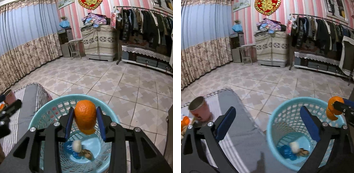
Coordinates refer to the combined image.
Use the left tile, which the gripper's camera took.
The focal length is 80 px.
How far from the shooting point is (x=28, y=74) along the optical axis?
81.21 inches

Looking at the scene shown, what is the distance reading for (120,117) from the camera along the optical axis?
2.281ft

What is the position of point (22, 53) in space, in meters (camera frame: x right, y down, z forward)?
(-1.862, -0.977, 1.683)

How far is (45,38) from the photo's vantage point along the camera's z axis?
83.01 inches

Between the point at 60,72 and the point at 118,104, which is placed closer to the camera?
the point at 118,104

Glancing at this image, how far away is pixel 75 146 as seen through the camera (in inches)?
10.15

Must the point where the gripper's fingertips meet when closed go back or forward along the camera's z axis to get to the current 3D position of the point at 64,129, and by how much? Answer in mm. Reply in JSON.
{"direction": "back", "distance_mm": 57}

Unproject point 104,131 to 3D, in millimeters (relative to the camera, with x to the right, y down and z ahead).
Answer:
(18, 43, 69)

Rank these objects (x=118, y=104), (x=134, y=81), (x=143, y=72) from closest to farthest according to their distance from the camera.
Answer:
(x=118, y=104), (x=134, y=81), (x=143, y=72)

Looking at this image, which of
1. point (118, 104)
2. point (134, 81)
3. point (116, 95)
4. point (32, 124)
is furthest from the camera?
point (134, 81)

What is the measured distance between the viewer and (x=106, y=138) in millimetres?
62

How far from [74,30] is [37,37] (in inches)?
49.36

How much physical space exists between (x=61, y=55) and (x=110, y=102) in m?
2.758

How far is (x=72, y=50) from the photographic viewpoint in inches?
96.78

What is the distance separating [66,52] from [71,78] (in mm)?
1672

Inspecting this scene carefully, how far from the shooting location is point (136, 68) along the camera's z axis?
4.772 ft

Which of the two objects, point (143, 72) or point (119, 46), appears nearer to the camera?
point (143, 72)

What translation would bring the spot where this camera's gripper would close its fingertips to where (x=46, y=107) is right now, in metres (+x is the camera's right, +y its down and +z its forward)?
(-0.131, 0.031, 0.111)

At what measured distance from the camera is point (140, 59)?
4.621 ft

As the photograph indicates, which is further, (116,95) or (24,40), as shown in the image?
(24,40)

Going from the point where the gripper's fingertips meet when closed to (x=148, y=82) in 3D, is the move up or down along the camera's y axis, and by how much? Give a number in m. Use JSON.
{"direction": "up", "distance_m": 0.112}

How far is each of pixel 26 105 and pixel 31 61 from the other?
243.8 centimetres

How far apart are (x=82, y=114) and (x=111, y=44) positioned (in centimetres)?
182.5

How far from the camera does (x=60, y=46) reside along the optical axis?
2.661 meters

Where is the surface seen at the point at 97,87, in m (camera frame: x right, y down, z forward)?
(0.146, 0.017, 1.104)

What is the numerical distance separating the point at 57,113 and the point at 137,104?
0.834 meters

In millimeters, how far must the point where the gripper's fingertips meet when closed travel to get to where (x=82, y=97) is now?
132
